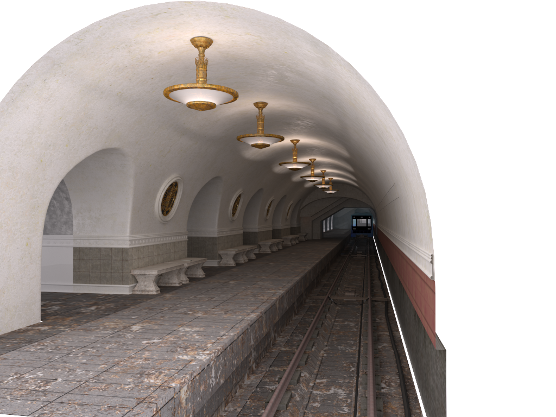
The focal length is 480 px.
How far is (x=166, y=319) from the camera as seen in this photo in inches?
298

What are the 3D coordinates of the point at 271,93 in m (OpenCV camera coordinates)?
(-0.12, -2.21, 9.23)

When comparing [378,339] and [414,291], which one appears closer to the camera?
[414,291]

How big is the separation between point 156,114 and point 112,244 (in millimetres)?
3106

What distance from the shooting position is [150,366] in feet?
17.0

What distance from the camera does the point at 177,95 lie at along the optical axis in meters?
6.32

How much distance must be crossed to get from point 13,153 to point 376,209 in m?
23.6

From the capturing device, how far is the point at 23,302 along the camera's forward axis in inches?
276

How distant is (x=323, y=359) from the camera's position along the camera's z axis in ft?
30.7

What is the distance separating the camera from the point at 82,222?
405 inches

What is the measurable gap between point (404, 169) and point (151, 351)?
12.6 feet

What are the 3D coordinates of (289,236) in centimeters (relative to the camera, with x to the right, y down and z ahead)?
(69, 165, 2843)

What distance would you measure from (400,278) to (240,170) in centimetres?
762

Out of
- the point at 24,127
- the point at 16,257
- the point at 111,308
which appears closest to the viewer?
the point at 24,127

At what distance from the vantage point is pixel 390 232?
44.7 ft

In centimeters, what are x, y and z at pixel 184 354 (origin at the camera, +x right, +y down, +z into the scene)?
(-109, 171, 564)

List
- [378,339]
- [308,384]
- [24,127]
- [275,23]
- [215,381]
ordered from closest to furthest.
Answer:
[275,23] < [215,381] < [24,127] < [308,384] < [378,339]

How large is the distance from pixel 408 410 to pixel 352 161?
1049cm

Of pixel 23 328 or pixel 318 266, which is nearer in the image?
pixel 23 328

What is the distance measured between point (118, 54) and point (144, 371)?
13.3 ft

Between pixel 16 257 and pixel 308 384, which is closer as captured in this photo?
pixel 16 257

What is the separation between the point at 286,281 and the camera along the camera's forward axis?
1211 cm

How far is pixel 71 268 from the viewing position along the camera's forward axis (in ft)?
33.9
